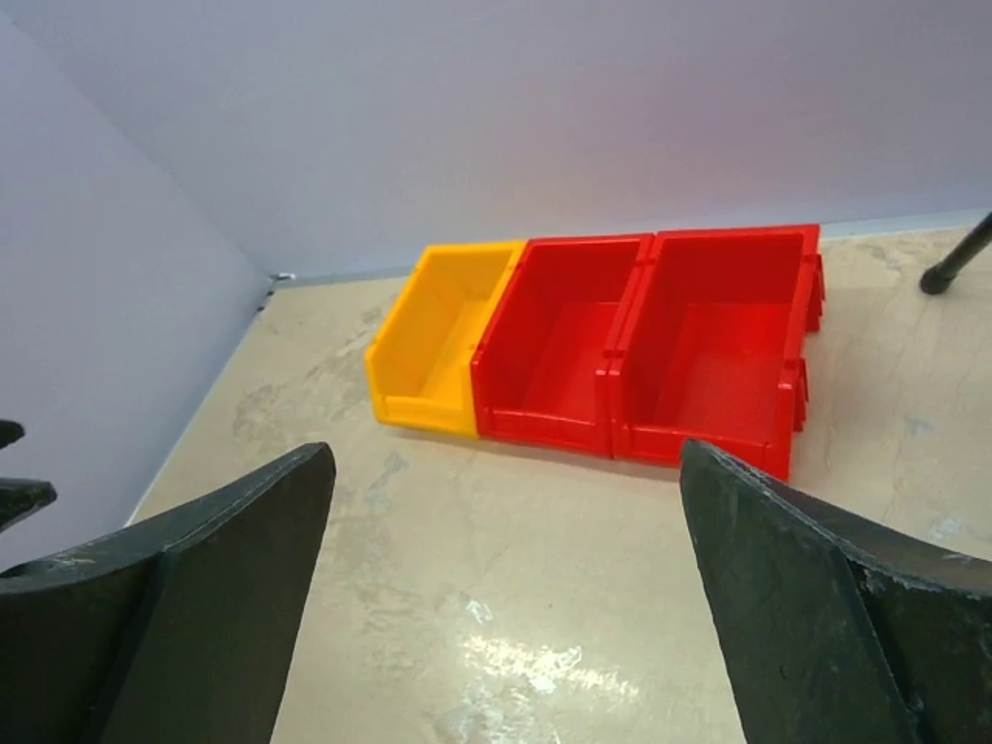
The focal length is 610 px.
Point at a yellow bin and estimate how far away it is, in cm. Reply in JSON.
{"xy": [419, 357], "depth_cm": 60.4}
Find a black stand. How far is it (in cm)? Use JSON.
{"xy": [938, 278], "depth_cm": 42.9}
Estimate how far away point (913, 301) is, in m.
0.448
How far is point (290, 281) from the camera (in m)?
0.895
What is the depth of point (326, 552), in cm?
55.1
